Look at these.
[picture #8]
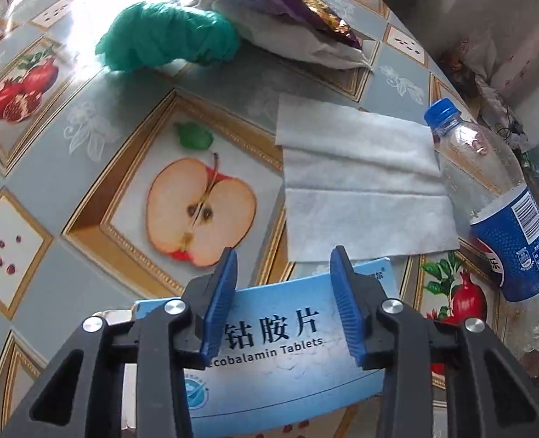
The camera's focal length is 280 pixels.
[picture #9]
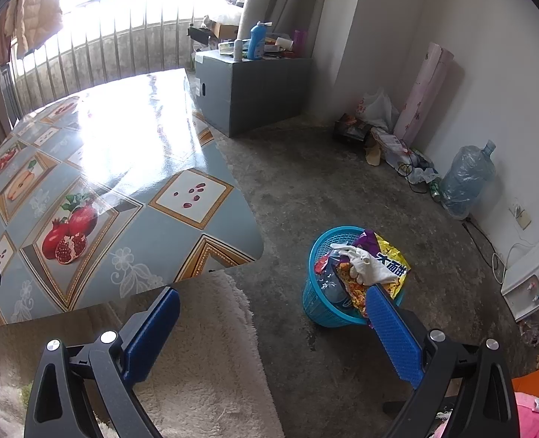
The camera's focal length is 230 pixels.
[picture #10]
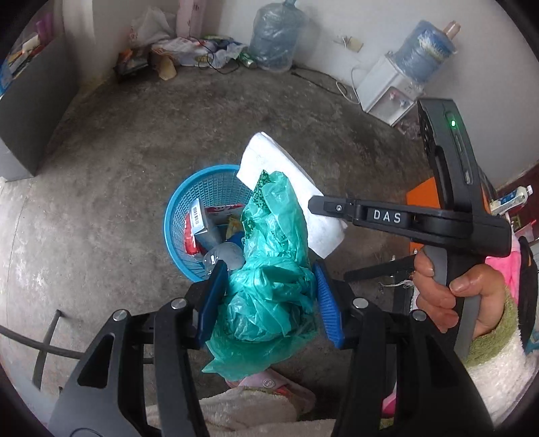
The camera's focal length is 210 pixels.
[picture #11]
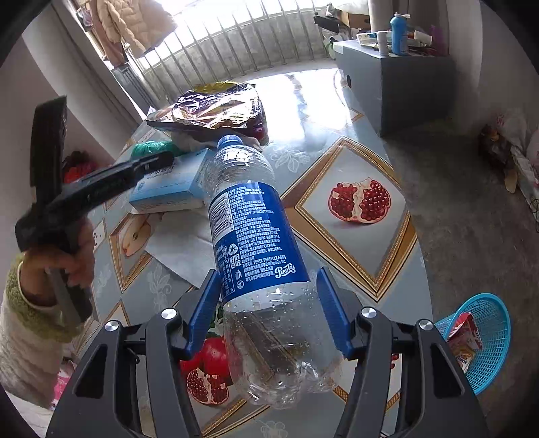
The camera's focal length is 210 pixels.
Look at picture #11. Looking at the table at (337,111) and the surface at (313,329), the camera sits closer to the surface at (313,329).
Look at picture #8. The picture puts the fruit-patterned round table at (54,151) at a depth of 15.5 cm.
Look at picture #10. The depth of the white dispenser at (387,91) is 89.4 cm.
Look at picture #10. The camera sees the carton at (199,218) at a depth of 36.6 cm.
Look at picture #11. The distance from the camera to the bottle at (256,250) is 11.5 cm.
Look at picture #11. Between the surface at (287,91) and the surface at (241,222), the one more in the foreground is the surface at (241,222).
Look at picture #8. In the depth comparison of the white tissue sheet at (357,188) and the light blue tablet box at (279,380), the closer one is the light blue tablet box.
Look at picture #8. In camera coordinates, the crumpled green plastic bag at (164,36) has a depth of 15.6 cm.
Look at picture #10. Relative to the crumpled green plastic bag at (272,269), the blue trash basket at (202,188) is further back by 33.6 cm.
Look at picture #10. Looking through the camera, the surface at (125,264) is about 46.8 cm away.
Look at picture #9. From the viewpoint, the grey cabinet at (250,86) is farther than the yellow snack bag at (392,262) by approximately 47.4 cm.
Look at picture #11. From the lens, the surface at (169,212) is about 25.8 cm away.
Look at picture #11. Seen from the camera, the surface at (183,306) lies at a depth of 8.4 cm.
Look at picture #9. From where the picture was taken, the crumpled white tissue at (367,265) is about 46.0 cm away.
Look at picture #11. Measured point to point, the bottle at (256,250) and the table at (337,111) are 25.3 cm apart.
